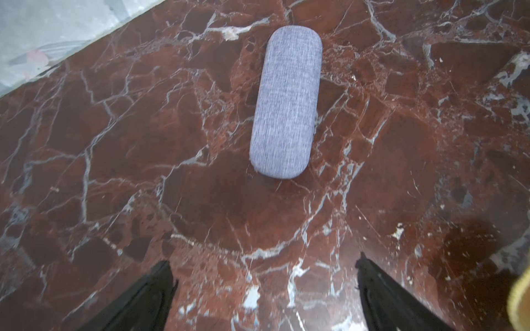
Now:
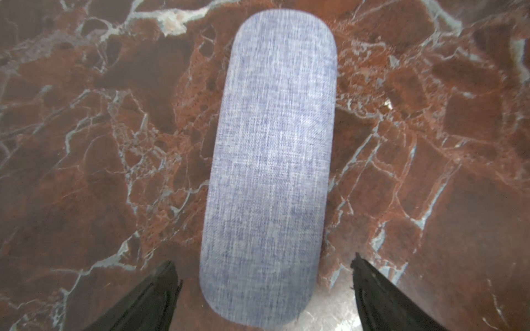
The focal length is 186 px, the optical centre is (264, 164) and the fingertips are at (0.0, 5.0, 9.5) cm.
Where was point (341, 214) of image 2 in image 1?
[325, 135]
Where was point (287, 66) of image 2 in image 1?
[296, 50]
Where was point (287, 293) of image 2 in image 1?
[295, 155]
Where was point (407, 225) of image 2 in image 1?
[364, 141]
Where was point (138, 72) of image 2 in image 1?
[210, 59]
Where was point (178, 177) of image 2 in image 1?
[232, 116]
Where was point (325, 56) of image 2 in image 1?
[315, 46]
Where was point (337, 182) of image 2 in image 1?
[323, 118]
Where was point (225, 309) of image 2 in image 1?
[263, 163]
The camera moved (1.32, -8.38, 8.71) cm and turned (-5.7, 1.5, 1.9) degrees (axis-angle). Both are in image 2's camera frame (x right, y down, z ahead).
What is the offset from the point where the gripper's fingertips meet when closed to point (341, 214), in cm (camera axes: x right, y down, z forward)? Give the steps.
In image 1: (325, 135)
Lens distortion: small
With the camera's turn undone = (325, 135) rotated by (5.7, -1.5, -1.9) degrees = (320, 114)
Shift in y = 114 - 214 = -100 px
Pixels from centre = 114 - 164 = -50 px
Depth = (focal length * move down - pixels from centre * move ahead) / shift = (186 * (-8.38) - (-50) * 8.71) / (-100) = (-1558.68 - (-435.5)) / (-100) = -1123.18 / (-100) = 11.2 cm
Right of the camera ≈ 4.6 cm
Down from the camera ≈ 2.8 cm
Offset = (right, down, depth) - fingertips = (4.6, 2.8, 11.2) - (0.0, 5.0, 9.5) = (4.6, -2.2, 1.7) cm
Between the fingers? no
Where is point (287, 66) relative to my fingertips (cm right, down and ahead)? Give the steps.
In image 1: (296, 50)
Lens distortion: small, but non-square pixels can throw off triangulation
Depth by eye ≈ 9.6 cm
Right of the camera ≈ 1.2 cm
Down from the camera ≈ -4.7 cm
Offset = (right, down, depth) - fingertips = (1.2, -4.7, 9.6) - (0.0, 5.0, 9.5) = (1.2, -9.7, 0.1) cm
Between the fingers? no
